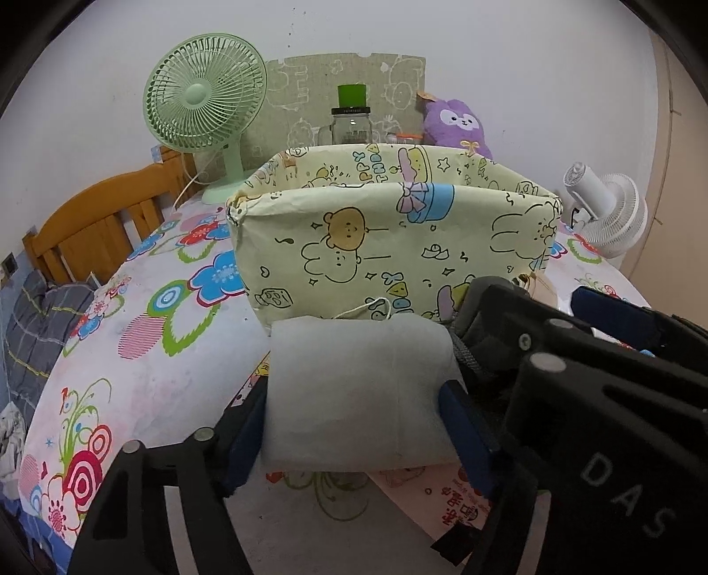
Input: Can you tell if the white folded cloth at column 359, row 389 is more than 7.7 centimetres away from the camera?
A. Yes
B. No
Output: A
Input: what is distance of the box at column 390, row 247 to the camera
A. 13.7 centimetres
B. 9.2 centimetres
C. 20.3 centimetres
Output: A
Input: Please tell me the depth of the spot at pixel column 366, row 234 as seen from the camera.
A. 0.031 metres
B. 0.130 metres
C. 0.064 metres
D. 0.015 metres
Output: B
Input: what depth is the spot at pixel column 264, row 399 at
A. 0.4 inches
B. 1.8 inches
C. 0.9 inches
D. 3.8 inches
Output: D
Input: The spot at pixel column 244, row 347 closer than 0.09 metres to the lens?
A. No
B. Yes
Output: A
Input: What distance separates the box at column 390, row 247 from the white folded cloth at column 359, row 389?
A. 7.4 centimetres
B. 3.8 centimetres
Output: A
